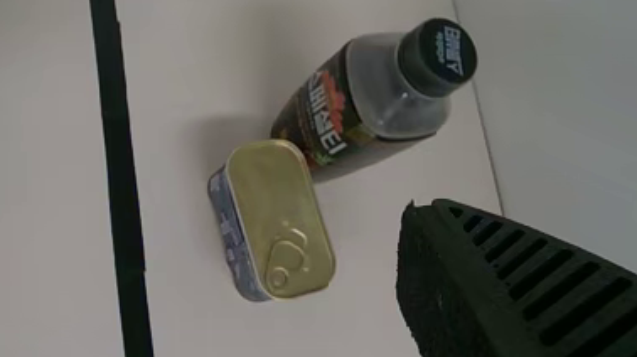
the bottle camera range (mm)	372
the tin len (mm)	99
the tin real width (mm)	66
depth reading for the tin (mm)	419
